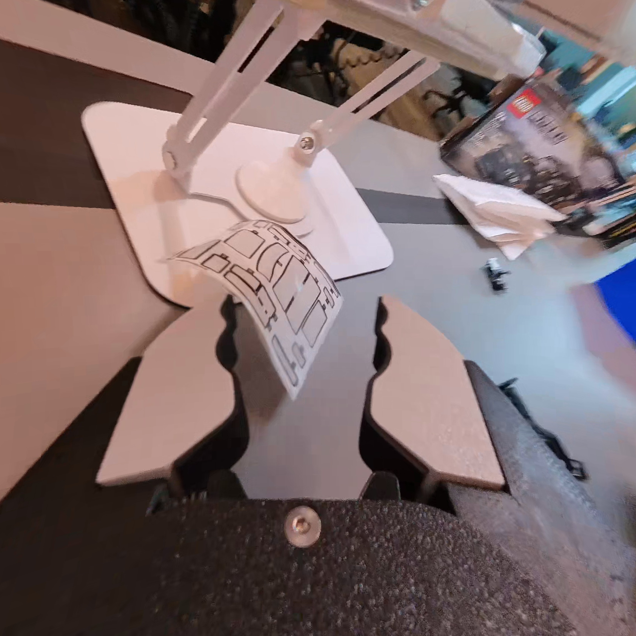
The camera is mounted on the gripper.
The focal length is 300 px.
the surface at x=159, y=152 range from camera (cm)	20.8
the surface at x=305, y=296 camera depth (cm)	16.0
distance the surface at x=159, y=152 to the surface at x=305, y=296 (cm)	15.5
